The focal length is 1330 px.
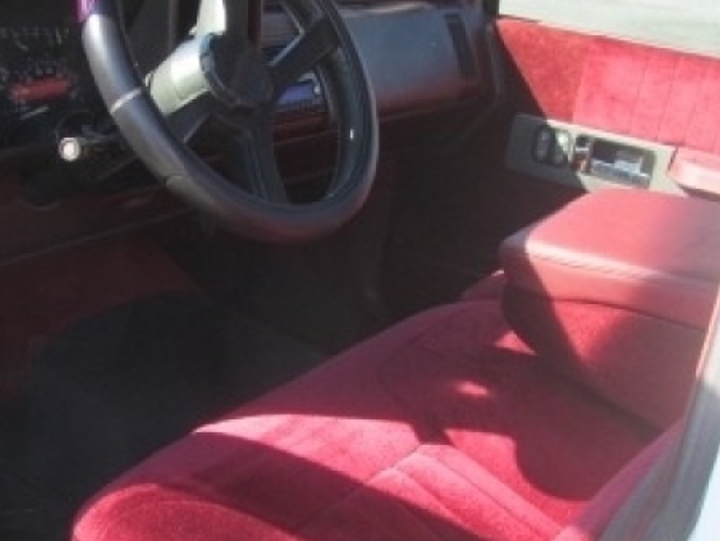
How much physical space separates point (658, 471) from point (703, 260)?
3.10ft

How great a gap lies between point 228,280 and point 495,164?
2.28 ft

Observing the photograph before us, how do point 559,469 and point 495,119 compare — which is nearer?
point 559,469

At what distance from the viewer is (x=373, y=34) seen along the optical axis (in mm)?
2920

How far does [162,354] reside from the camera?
3.02 metres

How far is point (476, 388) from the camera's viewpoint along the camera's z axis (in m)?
2.19

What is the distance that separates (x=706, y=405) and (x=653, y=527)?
4.1 inches

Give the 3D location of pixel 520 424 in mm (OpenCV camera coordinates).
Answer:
(248, 241, 2109)

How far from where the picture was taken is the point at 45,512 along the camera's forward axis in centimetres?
252

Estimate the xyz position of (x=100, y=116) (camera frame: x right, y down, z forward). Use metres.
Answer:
(-0.41, -0.24, 2.08)

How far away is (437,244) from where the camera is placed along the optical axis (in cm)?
330

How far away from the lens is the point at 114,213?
2.65 metres

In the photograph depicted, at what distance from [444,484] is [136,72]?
2.34 feet

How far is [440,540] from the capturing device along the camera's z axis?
1767 millimetres

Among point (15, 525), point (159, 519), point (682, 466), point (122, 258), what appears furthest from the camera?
point (122, 258)

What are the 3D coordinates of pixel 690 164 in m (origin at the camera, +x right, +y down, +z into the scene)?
(0.70, -0.22, 2.94)

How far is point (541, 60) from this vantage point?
10.5 feet

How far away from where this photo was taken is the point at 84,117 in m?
2.09

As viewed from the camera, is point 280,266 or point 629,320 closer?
point 629,320

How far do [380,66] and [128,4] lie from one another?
0.77 metres

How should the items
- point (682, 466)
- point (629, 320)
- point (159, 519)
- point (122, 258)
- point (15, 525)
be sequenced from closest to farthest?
1. point (682, 466)
2. point (159, 519)
3. point (629, 320)
4. point (15, 525)
5. point (122, 258)

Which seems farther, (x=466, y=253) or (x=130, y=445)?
(x=466, y=253)

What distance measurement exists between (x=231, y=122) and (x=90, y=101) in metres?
0.28
